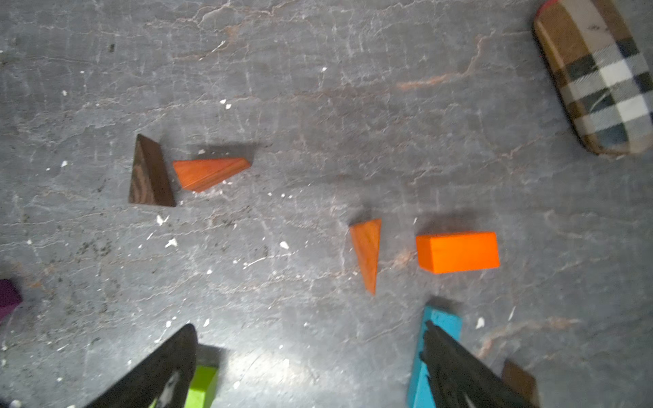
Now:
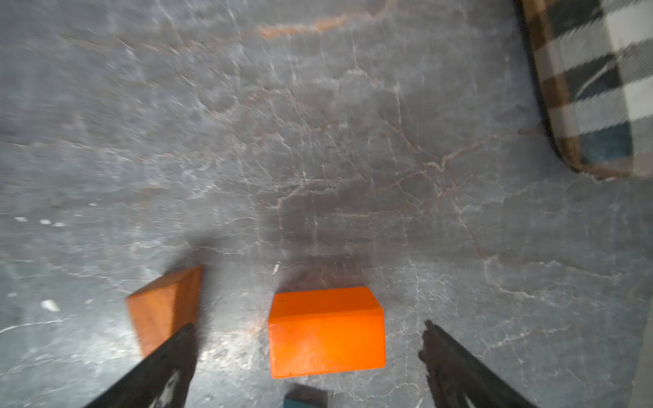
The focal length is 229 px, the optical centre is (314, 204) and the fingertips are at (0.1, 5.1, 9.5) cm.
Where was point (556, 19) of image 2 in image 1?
[571, 71]
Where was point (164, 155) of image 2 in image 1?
[348, 155]
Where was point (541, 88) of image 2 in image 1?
[567, 108]
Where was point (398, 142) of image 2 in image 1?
[483, 143]
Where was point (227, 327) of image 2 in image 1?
[387, 257]
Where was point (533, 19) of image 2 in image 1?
[557, 71]
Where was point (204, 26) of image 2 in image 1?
[368, 84]
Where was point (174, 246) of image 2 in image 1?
[355, 208]
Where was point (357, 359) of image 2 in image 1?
[482, 263]
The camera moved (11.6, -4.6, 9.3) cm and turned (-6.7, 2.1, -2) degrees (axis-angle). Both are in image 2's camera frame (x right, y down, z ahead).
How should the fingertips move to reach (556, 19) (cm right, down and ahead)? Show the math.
Same point in image 1: (571, 71)
Lens distortion: small
Without the rotation = (571, 71) rotated by (6.7, -2.1, 2) degrees = (576, 49)
Disparity in y = 49 - 19 = 30 px
Pixels from centre = 49 - 204 = -155 px
Depth = (focal length * move down - pixels from centre * move ahead) / disparity = (229 * (-4.6) - (-155) * 9.3) / 30 = (-1053.4 - (-1441.5)) / 30 = 388.1 / 30 = 12.9 cm
Right of the camera ≈ 13.7 cm
Down from the camera ≈ -9.7 cm
From the fingertips = (right, down, depth) - fingertips = (13.7, -9.7, 12.9) - (0.1, 5.1, 9.5) = (13.6, -14.8, 3.4) cm
Between the fingers? no
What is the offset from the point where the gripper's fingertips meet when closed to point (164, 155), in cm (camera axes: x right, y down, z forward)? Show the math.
Same point in image 1: (348, 155)
Lens distortion: small
Without the rotation = (348, 155) rotated by (6.7, -2.1, 2) degrees = (343, 128)
Disparity in x = 343 - 164 = 179 px
Pixels from centre = 343 - 314 = 29 px
Depth = (focal length * move right - pixels from centre * move ahead) / disparity = (229 * 11.6 - 29 * 9.3) / 179 = (2656.4 - 269.7) / 179 = 2386.7 / 179 = 13.3 cm
Right of the camera ≈ -8.7 cm
Down from the camera ≈ -2.7 cm
From the fingertips = (right, down, depth) - fingertips = (-8.7, -2.7, 13.3) - (0.1, 5.1, 9.5) = (-8.8, -7.8, 3.8) cm
Between the fingers? no
